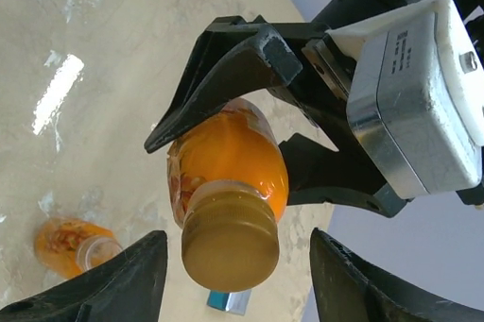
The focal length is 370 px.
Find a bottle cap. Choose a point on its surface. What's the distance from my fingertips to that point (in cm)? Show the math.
Where the fingertips would meet: at (237, 238), depth: about 14.9 cm
Bottle cap: at (230, 246), depth: about 14.6 cm
Ahead = object depth - fingertip depth = 14.6 - 14.9 = -0.3 cm
Right of the fingertips: about -0.3 cm
Down from the fingertips: about 0.3 cm
Total distance = sqrt(ahead^2 + right^2 + down^2) = sqrt((-0.3)^2 + (-0.3)^2 + 0.3^2) = 0.5 cm
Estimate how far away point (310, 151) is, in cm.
23.1
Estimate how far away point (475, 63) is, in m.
0.103
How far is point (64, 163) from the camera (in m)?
0.423
